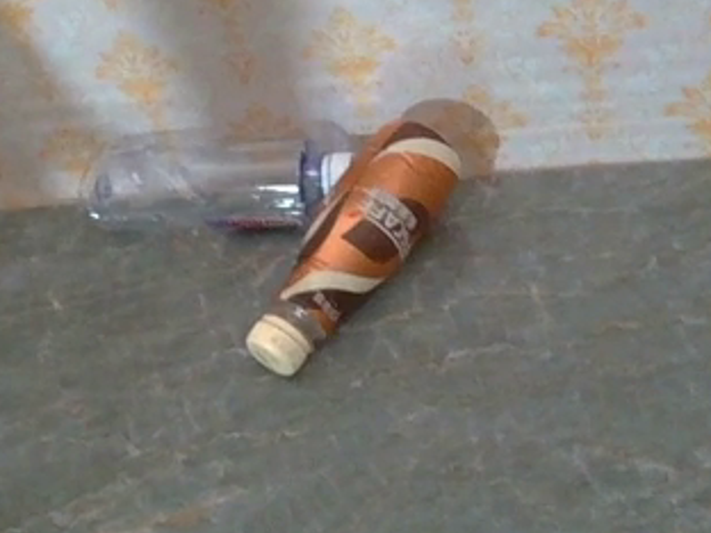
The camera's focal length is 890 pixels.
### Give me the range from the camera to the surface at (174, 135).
Approx. 59.9 centimetres

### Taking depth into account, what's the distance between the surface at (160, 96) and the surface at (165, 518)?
Approx. 27.9 centimetres

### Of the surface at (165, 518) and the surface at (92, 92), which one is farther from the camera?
The surface at (92, 92)

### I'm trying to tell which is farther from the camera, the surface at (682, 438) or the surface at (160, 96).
The surface at (160, 96)

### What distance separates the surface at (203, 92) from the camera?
Approx. 57.8 centimetres

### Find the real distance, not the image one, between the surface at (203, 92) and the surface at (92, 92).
Approx. 7.8 centimetres

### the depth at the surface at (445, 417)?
Approx. 45.0 centimetres

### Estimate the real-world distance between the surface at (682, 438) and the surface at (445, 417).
Approx. 11.2 centimetres

